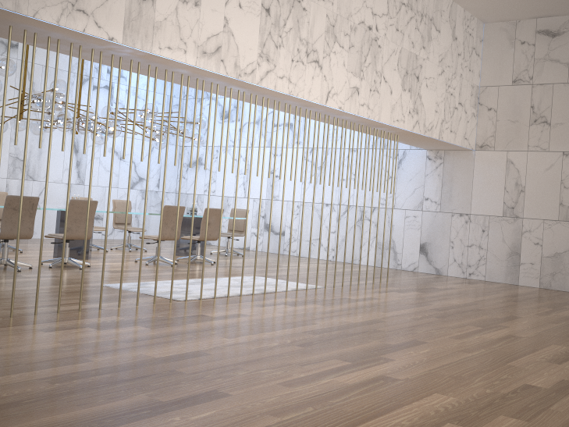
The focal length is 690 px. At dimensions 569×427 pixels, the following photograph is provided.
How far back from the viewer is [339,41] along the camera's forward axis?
9326 millimetres

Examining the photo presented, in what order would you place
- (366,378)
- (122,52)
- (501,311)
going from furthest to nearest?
(501,311)
(122,52)
(366,378)

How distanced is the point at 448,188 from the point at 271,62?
6.83 m

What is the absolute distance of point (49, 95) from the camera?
36.2 ft

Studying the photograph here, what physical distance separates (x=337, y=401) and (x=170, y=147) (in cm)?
1448

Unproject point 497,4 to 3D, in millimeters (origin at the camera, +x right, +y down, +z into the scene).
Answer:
(3787, -3722, 12327)

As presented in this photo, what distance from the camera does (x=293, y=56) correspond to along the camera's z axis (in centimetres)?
847

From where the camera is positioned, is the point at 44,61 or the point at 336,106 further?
the point at 44,61

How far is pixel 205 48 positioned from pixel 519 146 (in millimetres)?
7923

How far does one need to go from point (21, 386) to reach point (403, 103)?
327 inches

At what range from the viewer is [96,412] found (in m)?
3.55

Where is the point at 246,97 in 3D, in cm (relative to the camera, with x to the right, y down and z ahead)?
(-50, -151, 893)

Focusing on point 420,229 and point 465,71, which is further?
point 420,229

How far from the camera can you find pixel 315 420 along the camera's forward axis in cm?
375

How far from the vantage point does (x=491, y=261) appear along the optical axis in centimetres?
1336

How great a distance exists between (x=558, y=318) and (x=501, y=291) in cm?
287

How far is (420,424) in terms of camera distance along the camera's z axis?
3.85m

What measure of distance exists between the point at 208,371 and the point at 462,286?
27.0ft

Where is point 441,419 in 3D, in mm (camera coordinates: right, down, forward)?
(881, 1158, 3976)

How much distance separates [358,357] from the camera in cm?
547

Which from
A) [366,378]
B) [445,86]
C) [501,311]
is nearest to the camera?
[366,378]

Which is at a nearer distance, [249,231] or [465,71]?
[465,71]

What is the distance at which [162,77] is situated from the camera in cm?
791
